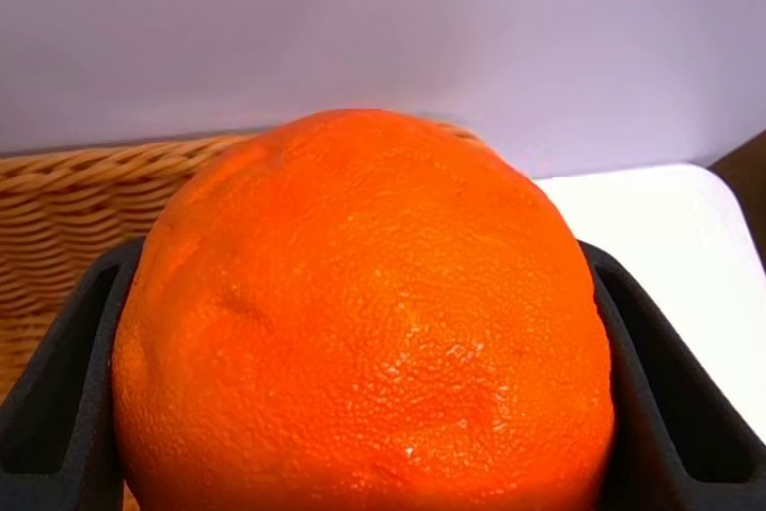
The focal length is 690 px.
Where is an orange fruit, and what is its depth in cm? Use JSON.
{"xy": [362, 358], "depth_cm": 7.5}
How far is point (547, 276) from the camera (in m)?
0.087
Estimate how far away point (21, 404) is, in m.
0.088
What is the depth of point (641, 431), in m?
0.084
